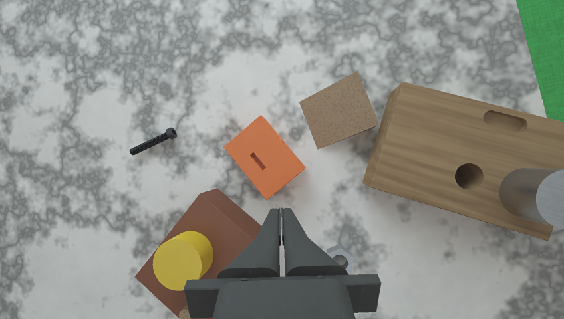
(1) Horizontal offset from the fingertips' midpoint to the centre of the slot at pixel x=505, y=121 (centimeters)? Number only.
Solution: 19.2
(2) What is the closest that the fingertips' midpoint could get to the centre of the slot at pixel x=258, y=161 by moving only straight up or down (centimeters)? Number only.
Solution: 4.7
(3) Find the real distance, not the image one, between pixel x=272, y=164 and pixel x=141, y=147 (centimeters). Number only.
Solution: 14.9
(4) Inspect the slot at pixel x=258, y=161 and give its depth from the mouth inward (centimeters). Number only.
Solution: 0.7
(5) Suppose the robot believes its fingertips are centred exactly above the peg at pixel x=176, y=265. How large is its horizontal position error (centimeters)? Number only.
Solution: 10.2
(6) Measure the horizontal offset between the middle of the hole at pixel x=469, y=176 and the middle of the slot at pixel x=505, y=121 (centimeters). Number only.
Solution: 5.3
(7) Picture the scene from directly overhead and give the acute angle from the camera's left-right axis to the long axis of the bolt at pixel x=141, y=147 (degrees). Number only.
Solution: 24
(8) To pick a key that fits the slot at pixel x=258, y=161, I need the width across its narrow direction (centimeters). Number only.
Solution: 0.5
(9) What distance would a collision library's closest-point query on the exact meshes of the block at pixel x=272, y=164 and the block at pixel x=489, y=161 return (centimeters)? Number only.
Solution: 5.9
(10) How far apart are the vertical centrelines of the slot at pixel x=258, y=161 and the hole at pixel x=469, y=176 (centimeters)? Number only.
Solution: 18.2
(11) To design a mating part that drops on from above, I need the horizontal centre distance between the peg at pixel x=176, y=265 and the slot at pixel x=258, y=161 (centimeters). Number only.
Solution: 10.4
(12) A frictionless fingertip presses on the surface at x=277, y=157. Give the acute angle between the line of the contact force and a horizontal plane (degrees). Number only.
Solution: 90
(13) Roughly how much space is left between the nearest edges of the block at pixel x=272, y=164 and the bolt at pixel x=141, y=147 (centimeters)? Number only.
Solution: 6.2
